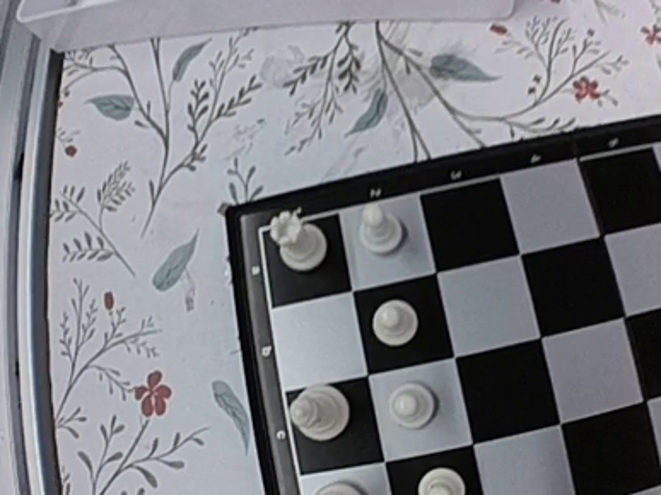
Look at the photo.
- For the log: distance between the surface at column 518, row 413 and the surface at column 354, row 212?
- Estimated: 9.6 cm.
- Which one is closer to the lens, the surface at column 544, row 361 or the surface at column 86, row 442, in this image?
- The surface at column 544, row 361, it seems.
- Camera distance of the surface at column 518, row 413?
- The depth is 18.8 cm.
